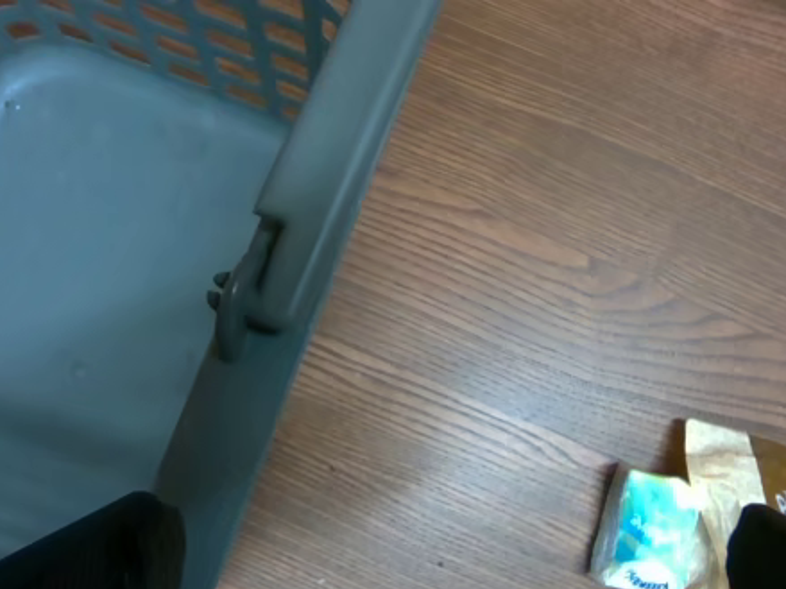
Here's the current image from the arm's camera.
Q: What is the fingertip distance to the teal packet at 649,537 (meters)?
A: 0.298 meters
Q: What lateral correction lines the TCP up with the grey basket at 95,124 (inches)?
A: left: 8.4 inches
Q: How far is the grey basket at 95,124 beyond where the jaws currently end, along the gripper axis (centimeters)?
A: 29.5 centimeters
